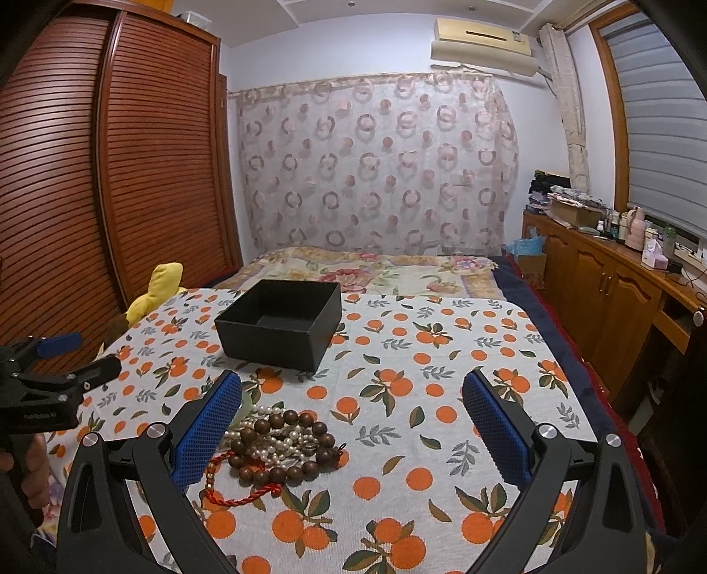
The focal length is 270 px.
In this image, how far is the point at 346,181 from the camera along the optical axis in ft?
6.70

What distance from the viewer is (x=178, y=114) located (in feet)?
2.69

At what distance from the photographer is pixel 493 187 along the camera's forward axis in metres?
1.82

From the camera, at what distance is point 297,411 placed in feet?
0.82

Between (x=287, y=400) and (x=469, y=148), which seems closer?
(x=287, y=400)

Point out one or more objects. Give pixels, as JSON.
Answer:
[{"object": "wooden bead bracelet", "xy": [283, 446]}, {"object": "red cord", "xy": [243, 499]}]

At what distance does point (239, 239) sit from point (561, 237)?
8.334 ft

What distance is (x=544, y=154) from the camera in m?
1.60

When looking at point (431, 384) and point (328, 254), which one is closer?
point (431, 384)

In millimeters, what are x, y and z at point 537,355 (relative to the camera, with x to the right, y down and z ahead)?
(242, 75, 291)

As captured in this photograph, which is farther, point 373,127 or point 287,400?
point 373,127

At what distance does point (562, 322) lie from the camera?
1.37 meters

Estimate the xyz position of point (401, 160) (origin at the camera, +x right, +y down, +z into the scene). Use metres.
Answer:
(0.387, -1.070, 1.909)

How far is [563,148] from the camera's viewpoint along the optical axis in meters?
1.50

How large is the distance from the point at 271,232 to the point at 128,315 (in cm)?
192.0

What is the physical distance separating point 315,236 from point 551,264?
6.167 ft

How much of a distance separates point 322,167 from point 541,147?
1.86m

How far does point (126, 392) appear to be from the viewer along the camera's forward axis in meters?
0.25
